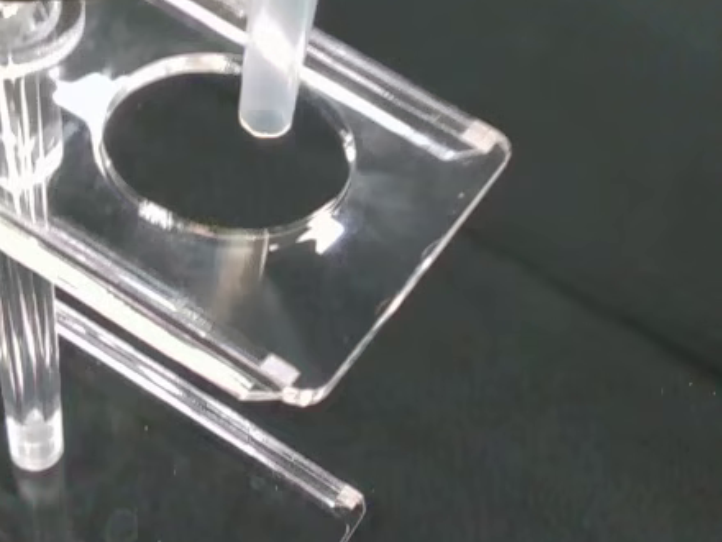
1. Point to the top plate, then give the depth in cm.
(402, 201), 18.4 centimetres
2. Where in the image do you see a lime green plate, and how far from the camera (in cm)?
I can't spot any lime green plate.
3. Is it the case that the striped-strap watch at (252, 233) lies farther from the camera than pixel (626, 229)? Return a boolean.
I can't answer that: there isn't a striped-strap watch in the photo.
